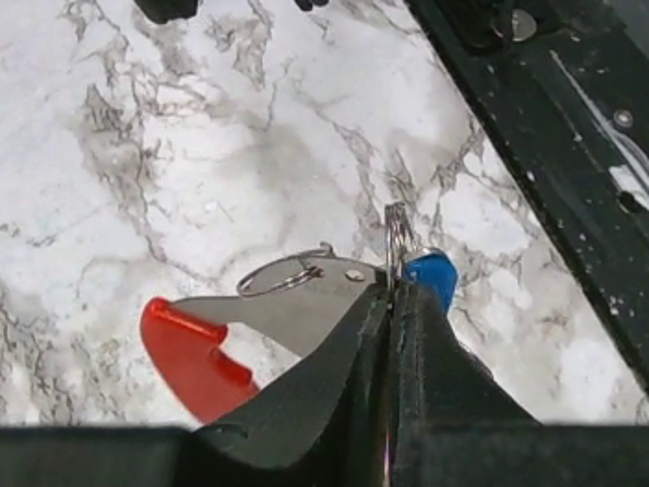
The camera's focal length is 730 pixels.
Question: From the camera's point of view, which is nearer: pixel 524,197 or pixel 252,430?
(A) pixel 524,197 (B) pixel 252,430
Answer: (B) pixel 252,430

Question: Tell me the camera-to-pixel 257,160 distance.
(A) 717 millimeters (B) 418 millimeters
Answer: (B) 418 millimeters

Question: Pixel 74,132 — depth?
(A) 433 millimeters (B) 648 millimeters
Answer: (A) 433 millimeters

